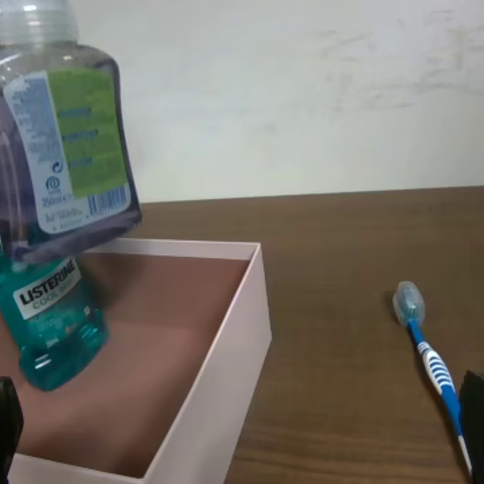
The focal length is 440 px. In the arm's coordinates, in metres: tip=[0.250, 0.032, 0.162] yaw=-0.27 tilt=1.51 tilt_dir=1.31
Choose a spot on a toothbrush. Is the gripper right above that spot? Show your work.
Toothbrush: pixel (408, 296)
Going straight down, the gripper lands: below the picture
Offset right in the picture ≈ 0.127 m
Offset up in the picture ≈ 0.228 m
Picture right, in the arm's axes = (cos(yaw), sin(yaw)) = (cos(-0.27), sin(-0.27)) = (0.964, -0.267)
Picture up, in the arm's axes = (-sin(yaw), cos(yaw)) = (0.267, 0.964)
Move = offset right × picture right + offset up × picture up = 0.127 × (0.964, -0.267) + 0.228 × (0.267, 0.964) = (0.183, 0.186) m
Goal = tip + move = (0.250, 0.032) + (0.183, 0.186) = (0.433, 0.218) m
Distance to move = √(0.183² + 0.186²) = 0.261 m
Lined up (within 0.02 m)? 0.261 ≥ 0.02, so no
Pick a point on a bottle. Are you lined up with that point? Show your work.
Bottle: pixel (36, 86)
Going straight down, the gripper lands: below the picture
Offset right in the picture ≈ -0.088 m
Offset up in the picture ≈ 0.152 m
Picture right, in the arm's axes = (cos(yaw), sin(yaw)) = (cos(-0.27), sin(-0.27)) = (0.964, -0.267)
Picture up, in the arm's axes = (-sin(yaw), cos(yaw)) = (0.267, 0.964)
Move = offset right × picture right + offset up × picture up = -0.088 × (0.964, -0.267) + 0.152 × (0.267, 0.964) = (-0.044, 0.170) m
Goal = tip + move = (0.250, 0.032) + (-0.044, 0.170) = (0.206, 0.202) m
Distance to move = √((-0.044)² + 0.170²) = 0.176 m
Lined up (within 0.02 m)? 0.176 ≥ 0.02, so no
